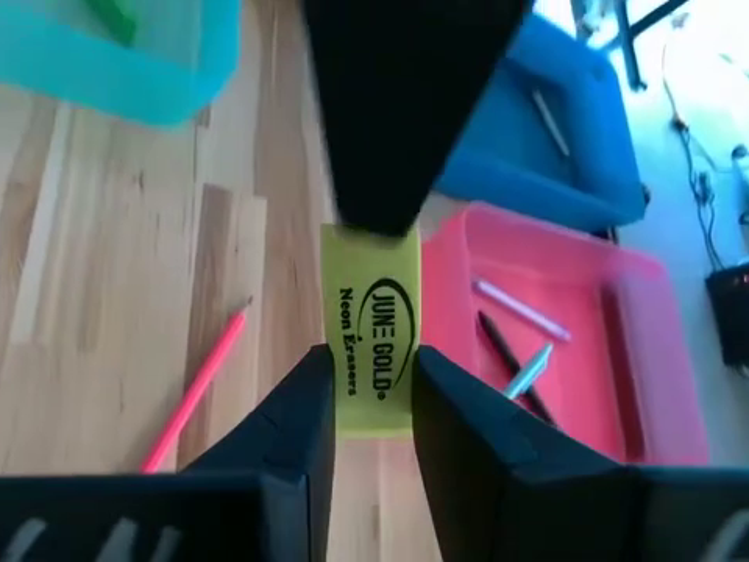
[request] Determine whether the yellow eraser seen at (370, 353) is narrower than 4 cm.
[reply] yep
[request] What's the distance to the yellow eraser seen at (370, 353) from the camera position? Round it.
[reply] 4 in
